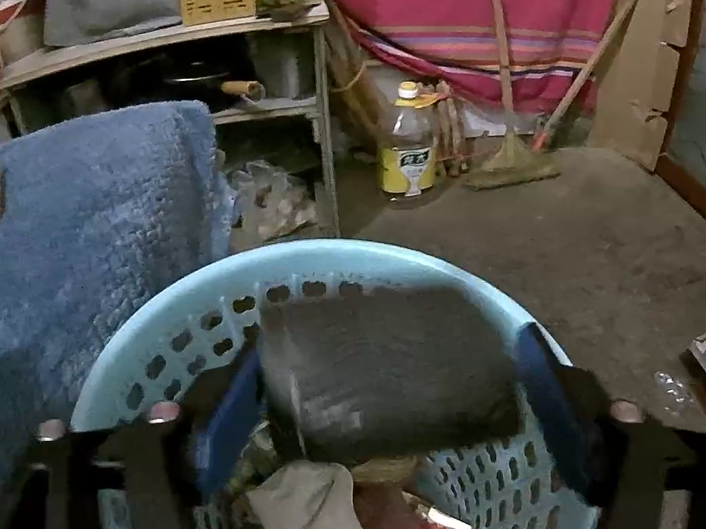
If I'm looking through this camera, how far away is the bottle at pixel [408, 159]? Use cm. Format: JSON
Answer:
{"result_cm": 106.7}
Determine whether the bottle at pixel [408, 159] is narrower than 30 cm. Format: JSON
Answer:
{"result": true}
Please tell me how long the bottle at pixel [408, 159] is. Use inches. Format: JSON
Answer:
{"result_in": 13.0}
